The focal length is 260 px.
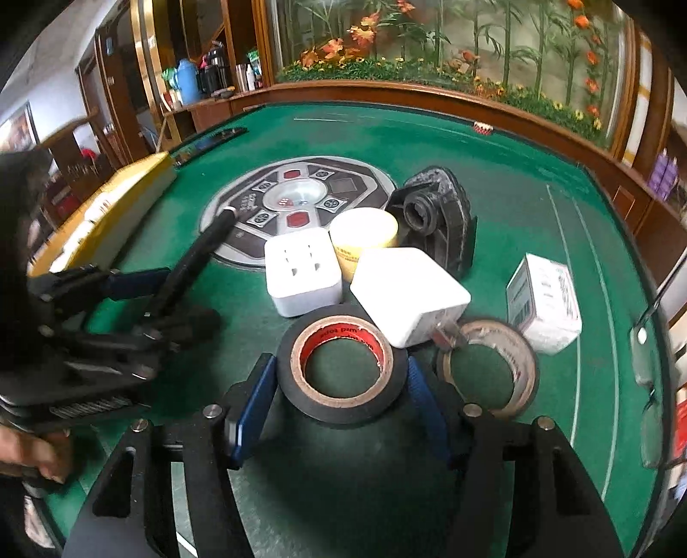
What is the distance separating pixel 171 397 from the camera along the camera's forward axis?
12.1cm

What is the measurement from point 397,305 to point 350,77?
1.331 meters

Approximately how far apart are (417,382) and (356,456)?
45 millimetres

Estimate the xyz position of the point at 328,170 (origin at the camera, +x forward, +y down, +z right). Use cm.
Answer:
(27.2, -13.2, -1.5)

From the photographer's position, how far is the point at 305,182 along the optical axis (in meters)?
0.257

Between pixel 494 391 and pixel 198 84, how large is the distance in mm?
2001

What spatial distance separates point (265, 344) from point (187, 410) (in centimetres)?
6.1

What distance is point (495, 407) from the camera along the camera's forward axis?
111mm

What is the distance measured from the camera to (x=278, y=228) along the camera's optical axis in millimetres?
209

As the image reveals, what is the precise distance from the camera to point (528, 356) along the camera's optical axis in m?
0.109

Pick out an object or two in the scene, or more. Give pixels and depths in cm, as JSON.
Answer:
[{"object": "red core", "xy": [341, 365], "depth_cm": 13.4}, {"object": "white charger block", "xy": [408, 292], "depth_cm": 11.4}]

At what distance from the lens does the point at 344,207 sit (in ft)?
0.725

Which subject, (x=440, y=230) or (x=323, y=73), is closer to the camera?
(x=440, y=230)

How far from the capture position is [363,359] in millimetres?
136

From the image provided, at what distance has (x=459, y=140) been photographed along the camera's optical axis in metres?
0.344

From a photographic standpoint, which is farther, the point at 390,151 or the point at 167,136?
the point at 167,136

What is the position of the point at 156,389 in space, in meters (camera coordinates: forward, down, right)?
(0.123, 0.061, -0.113)

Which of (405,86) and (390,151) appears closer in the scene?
(390,151)
